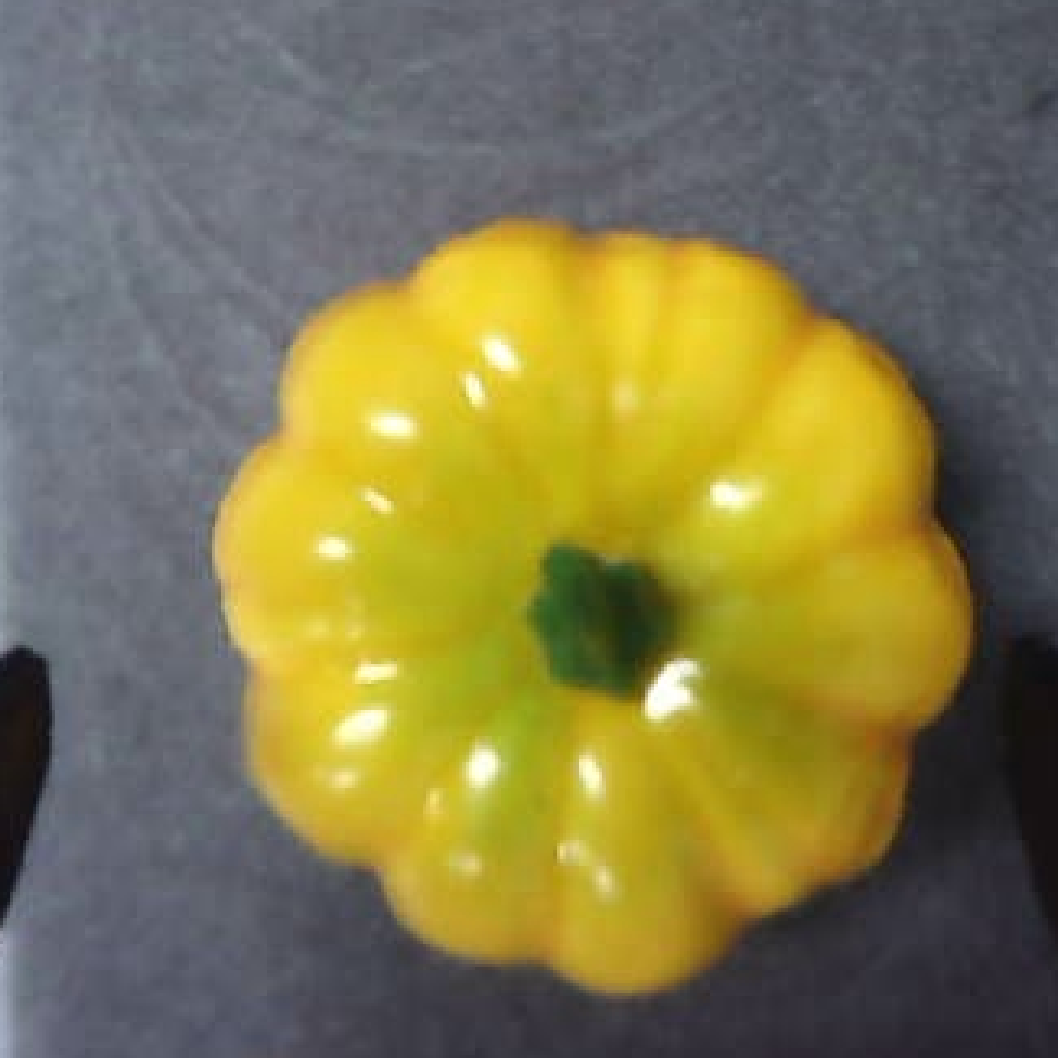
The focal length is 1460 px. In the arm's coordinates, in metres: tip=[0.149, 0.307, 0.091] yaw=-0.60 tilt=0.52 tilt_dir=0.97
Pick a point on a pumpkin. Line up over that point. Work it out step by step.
Pumpkin: pixel (597, 607)
Spot straight below the gripper: (536, 677)
Gap right in the picture ≈ 0.005 m
Gap up in the picture ≈ 0.006 m
Picture right, in the arm's axes = (cos(yaw), sin(yaw)) = (cos(-0.60), sin(-0.60)) = (0.825, -0.565)
Picture up, in the arm's axes = (-sin(yaw), cos(yaw)) = (0.565, 0.825)
Move = gap right × picture right + gap up × picture up = 0.005 × (0.825, -0.565) + 0.006 × (0.565, 0.825) = (0.008, 0.002) m
New position = tip + move = (0.149, 0.307) + (0.008, 0.002) = (0.157, 0.309) m
Length of the move = √(0.008² + 0.002²) = 0.008 m
Lined up to begin with (within 0.02 m)? 0.008 < 0.02, so yes
